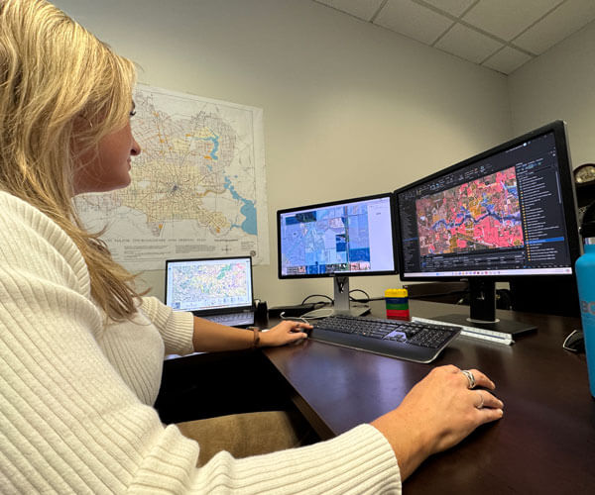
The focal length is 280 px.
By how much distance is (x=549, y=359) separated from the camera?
57 cm

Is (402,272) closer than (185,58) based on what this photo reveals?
Yes

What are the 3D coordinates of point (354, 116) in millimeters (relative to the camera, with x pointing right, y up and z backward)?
(407, 937, -2031)

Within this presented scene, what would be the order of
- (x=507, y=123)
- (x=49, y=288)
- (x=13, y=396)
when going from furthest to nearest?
(x=507, y=123) → (x=49, y=288) → (x=13, y=396)

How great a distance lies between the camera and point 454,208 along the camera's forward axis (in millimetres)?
893

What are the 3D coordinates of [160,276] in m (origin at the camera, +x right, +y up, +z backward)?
(-0.71, -0.15, -1.48)

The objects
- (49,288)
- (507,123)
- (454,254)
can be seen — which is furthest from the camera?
(507,123)

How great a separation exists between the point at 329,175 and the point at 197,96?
92 cm

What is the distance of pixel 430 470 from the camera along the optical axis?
0.31 metres

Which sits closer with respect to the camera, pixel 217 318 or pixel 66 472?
pixel 66 472

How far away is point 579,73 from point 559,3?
579 mm

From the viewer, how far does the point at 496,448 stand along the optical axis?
0.32 m

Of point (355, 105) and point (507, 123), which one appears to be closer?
point (355, 105)

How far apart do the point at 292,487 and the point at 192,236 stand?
1.42 metres

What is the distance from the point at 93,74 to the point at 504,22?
299cm

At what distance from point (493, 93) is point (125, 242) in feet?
11.1

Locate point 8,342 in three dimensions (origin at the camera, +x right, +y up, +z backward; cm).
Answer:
(-24, -8, -24)

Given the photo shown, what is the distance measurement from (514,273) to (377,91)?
1.87 meters

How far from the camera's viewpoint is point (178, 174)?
1545 millimetres

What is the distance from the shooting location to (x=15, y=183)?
419 millimetres

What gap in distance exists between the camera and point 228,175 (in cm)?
165

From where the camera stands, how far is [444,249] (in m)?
0.93

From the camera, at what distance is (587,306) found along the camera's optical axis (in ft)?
1.22
